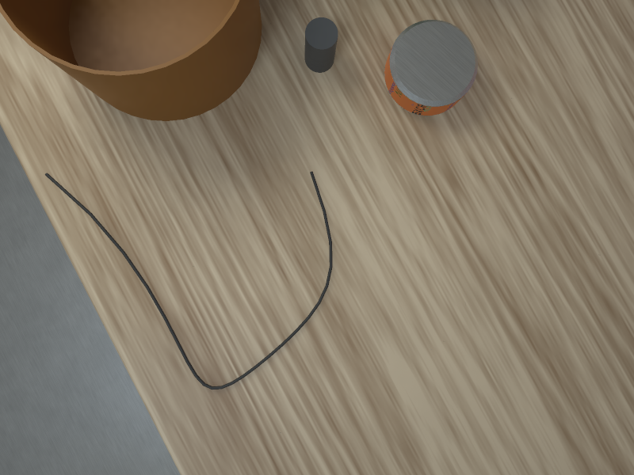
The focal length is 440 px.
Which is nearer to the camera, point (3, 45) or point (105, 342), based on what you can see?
point (3, 45)

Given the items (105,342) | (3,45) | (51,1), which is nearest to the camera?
(51,1)

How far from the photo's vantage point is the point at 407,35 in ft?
1.370

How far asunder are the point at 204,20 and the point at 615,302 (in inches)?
19.75

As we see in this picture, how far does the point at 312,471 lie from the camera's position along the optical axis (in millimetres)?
427

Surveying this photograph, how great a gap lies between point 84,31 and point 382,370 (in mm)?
447

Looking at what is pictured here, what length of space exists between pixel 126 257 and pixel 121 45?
211 mm

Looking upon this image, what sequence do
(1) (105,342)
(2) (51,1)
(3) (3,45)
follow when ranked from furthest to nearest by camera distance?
(1) (105,342) → (3) (3,45) → (2) (51,1)

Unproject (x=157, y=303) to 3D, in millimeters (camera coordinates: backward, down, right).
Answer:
(-428, 64, -155)

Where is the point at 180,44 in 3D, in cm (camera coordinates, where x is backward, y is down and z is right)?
(-44.1, -19.3, -13.7)

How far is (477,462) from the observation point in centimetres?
43.2

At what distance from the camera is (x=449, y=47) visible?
418 millimetres

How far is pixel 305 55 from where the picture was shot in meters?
0.434

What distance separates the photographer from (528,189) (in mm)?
449

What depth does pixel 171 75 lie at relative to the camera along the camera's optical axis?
34.3 cm

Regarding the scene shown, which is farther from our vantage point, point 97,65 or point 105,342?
point 105,342

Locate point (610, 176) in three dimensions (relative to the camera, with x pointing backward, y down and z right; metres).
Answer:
(-0.453, -0.063, 0.301)

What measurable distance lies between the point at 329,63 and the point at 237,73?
9.1cm

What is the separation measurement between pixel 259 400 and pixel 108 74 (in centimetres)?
31.3

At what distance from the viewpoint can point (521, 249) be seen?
44.6 centimetres

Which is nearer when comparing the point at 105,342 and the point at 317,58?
the point at 317,58

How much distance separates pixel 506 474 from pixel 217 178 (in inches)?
16.04

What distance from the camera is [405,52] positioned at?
1.367 ft
